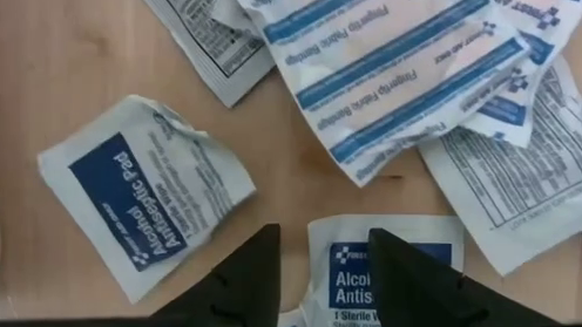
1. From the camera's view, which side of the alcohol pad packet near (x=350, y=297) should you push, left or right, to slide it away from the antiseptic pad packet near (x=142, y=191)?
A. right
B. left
B
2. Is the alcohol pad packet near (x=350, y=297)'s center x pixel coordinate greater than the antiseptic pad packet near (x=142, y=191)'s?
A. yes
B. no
A
